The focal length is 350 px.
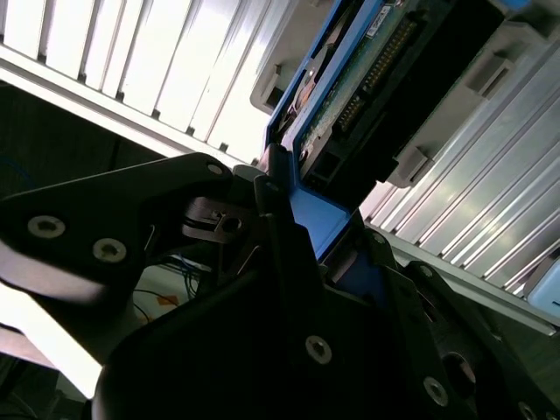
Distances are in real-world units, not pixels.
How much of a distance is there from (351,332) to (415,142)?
0.335 metres

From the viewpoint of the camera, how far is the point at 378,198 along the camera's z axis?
419 millimetres

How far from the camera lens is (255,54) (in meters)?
0.339

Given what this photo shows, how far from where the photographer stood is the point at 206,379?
0.192 feet

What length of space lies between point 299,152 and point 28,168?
154.3 cm

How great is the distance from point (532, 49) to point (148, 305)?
1.538 m

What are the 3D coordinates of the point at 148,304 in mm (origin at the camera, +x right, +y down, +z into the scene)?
(-569, 419, 1498)

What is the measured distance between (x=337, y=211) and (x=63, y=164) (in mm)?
1467

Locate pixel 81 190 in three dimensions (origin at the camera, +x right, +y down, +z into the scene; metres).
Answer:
(-0.046, -0.004, 0.080)

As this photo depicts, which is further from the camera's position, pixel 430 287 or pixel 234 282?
pixel 430 287

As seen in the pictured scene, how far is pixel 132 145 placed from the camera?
1257 millimetres

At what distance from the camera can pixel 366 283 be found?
108 millimetres

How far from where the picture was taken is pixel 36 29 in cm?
33.0

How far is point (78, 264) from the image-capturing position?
0.064 metres

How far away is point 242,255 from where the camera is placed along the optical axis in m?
0.101

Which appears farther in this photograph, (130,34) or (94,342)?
(130,34)

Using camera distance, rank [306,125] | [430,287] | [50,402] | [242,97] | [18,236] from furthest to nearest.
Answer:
[50,402] > [242,97] > [306,125] > [430,287] > [18,236]
